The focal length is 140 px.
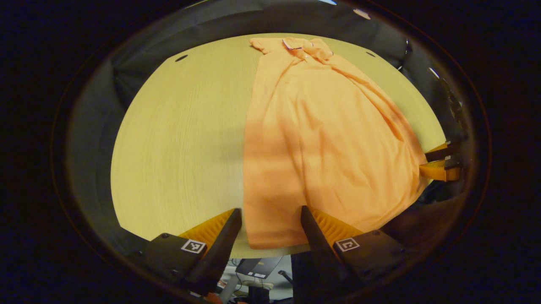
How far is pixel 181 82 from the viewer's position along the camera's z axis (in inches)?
9.24

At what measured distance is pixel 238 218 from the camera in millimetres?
125

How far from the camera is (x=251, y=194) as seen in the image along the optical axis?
0.141m

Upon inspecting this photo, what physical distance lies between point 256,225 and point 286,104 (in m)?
0.185

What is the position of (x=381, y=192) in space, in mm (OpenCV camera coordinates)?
(161, 63, 140)

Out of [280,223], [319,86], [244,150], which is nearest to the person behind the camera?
[280,223]

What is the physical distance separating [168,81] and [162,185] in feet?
1.131

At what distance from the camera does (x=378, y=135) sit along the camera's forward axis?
0.561ft

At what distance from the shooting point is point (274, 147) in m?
0.164

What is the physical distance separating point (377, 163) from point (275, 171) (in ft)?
0.506

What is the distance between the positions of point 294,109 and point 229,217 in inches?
7.05

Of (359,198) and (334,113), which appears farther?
(334,113)

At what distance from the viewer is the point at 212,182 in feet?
0.475

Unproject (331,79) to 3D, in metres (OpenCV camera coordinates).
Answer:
(0.125, -0.175, 0.215)

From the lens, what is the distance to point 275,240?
0.123 metres

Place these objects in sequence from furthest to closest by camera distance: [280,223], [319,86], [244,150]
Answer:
[319,86] → [244,150] → [280,223]

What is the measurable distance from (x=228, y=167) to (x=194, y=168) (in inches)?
1.89

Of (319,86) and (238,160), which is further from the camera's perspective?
(319,86)

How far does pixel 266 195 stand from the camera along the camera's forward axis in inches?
5.60

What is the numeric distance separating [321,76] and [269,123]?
173 millimetres

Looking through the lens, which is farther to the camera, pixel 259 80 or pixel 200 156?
pixel 259 80

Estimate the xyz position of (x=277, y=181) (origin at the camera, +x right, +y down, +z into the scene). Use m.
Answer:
(0.007, 0.034, 0.149)

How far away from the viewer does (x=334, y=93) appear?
20.0 cm
